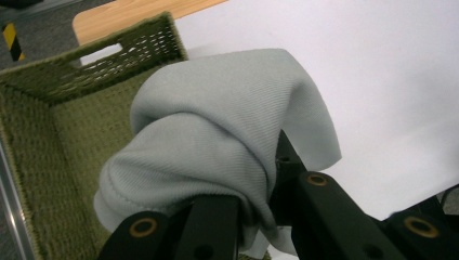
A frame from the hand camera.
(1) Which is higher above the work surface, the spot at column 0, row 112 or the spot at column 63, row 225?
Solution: the spot at column 0, row 112
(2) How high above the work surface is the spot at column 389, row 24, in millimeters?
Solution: 0 millimetres
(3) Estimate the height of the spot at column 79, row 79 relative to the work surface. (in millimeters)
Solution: 44 millimetres
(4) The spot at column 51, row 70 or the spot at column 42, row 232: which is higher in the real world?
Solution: the spot at column 42, row 232
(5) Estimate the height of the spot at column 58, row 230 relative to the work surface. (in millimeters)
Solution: 83 millimetres
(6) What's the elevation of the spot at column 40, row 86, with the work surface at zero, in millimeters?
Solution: 62 millimetres
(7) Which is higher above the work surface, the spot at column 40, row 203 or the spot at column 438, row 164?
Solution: the spot at column 40, row 203
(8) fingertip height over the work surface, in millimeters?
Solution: 312 millimetres
